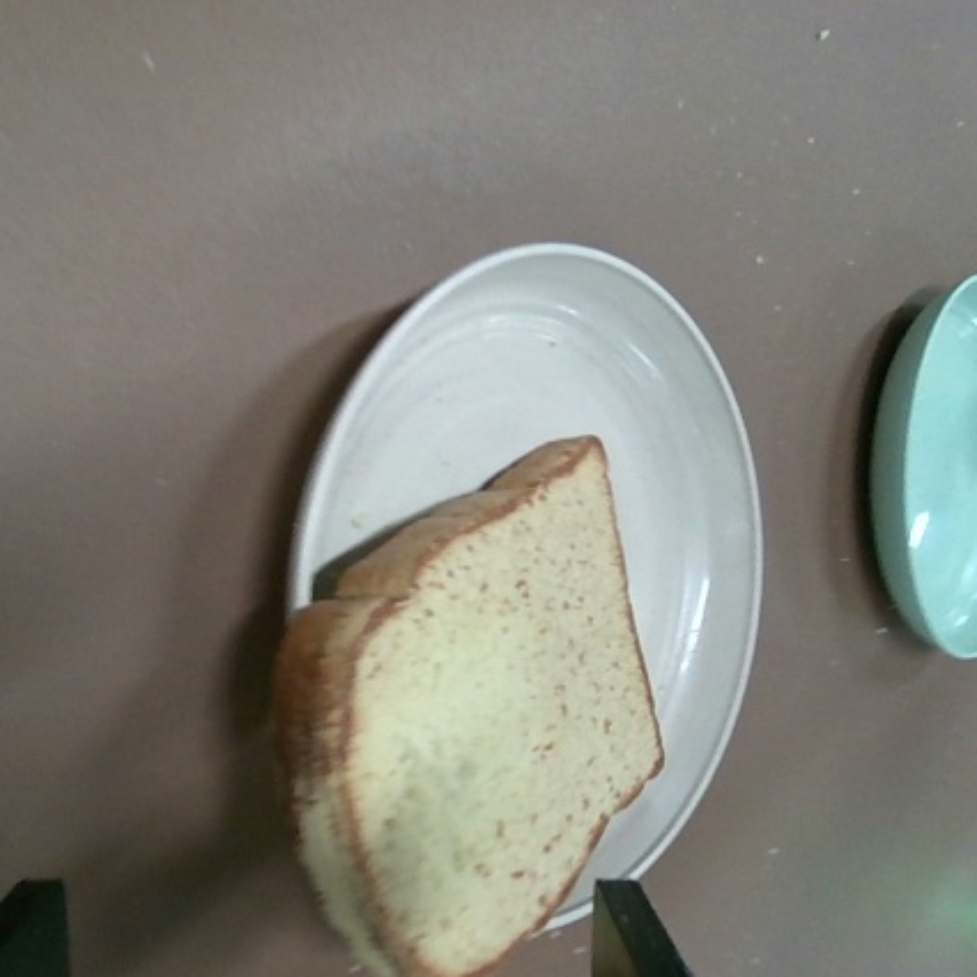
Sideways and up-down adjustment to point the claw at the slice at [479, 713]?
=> Go 0.033 meters to the right and 0.018 meters up.
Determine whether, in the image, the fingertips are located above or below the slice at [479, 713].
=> The fingertips appear below the slice at [479, 713] in the image.
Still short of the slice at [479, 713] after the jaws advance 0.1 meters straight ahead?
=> No
